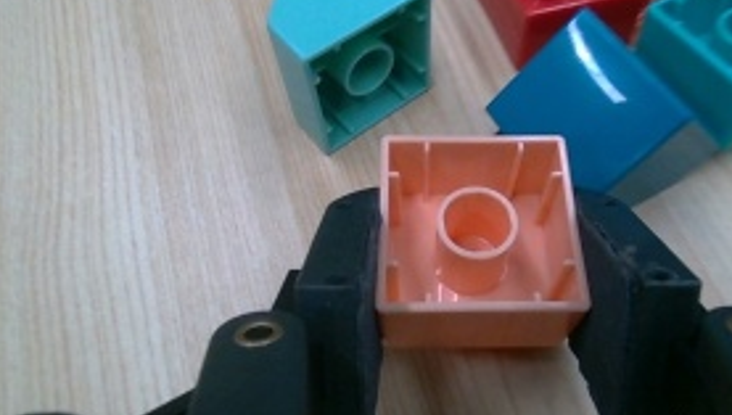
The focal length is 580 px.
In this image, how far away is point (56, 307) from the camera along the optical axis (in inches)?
4.82

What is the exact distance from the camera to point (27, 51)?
158mm

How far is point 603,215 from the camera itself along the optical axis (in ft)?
0.258

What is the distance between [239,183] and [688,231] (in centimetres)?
9.9

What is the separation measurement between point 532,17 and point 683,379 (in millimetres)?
89

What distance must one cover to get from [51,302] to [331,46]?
0.077 metres

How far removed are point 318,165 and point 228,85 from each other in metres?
0.034

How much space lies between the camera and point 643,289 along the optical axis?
0.063m

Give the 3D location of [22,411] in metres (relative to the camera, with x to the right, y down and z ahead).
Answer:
(-0.063, 0.037, 0.113)

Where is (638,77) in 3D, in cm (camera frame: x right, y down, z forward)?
(4.8, -2.3, 9.6)

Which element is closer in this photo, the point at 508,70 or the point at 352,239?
the point at 352,239

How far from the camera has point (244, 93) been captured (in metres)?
0.145

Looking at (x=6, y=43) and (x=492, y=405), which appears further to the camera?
(x=6, y=43)

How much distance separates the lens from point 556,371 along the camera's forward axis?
0.106 meters

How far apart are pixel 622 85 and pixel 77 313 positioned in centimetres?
11.4

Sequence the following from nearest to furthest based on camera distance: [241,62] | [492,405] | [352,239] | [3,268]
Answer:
[352,239]
[492,405]
[3,268]
[241,62]

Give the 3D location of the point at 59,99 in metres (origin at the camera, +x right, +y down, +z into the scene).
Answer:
(-0.075, -0.027, 0.149)

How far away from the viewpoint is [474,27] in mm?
150

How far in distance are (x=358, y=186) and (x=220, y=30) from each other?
0.062m

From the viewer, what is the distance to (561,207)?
8.4cm

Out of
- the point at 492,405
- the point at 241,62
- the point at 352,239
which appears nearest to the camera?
the point at 352,239

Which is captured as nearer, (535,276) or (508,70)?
(535,276)

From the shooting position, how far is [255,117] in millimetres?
141
